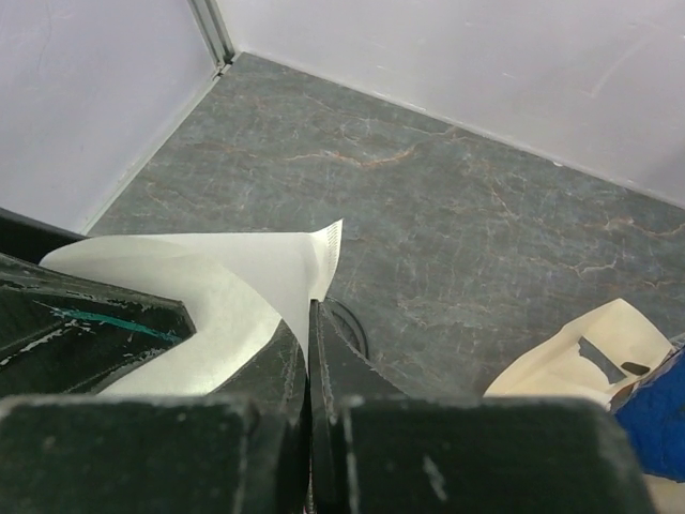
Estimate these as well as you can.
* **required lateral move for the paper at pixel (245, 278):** Left
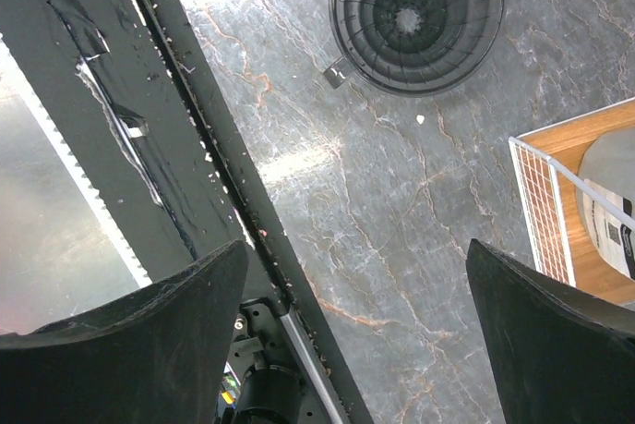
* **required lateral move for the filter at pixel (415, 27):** Right
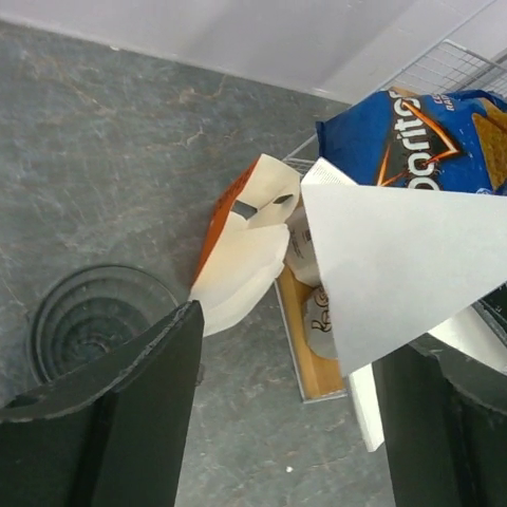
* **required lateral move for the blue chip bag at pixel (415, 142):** Right
